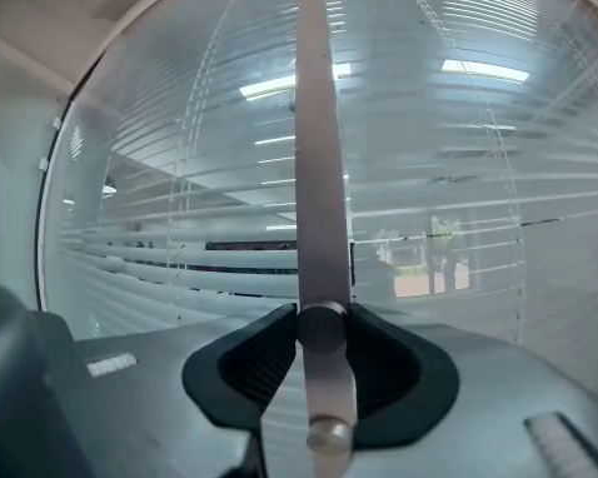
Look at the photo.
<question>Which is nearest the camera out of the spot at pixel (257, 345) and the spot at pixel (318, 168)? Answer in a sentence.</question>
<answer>Between the spot at pixel (257, 345) and the spot at pixel (318, 168), the one closer to the camera is the spot at pixel (257, 345).</answer>
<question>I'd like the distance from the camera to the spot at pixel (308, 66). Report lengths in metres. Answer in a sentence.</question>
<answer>By my estimate, the spot at pixel (308, 66) is 0.111 meters from the camera.</answer>
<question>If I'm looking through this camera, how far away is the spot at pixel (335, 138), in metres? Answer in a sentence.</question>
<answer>The range from the camera to the spot at pixel (335, 138) is 0.109 meters.</answer>
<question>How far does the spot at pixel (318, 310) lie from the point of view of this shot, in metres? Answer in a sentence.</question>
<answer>The z-distance from the camera to the spot at pixel (318, 310) is 0.102 meters.</answer>
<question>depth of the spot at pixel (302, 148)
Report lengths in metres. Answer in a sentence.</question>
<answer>The distance from the camera to the spot at pixel (302, 148) is 0.114 meters.</answer>
